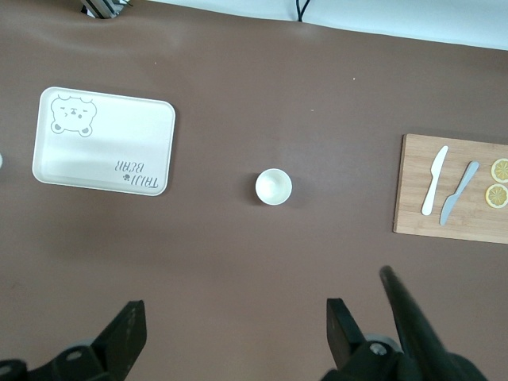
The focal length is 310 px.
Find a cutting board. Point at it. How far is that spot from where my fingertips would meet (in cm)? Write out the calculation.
Where the fingertips would meet: pixel (235, 303), depth ≈ 16.4 cm
Cutting board: pixel (473, 221), depth ≈ 73.8 cm
Ahead = object depth - fingertip depth = 73.8 - 16.4 = 57.4 cm
Right of the fingertips ≈ 53.9 cm
Down from the fingertips ≈ 1.3 cm
Straight-line distance = √(ahead² + right² + down²) = √(57.4² + 53.9² + 1.3²) = 78.8 cm
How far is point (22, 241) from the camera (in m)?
0.71
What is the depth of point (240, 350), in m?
0.73
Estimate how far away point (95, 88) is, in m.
0.71
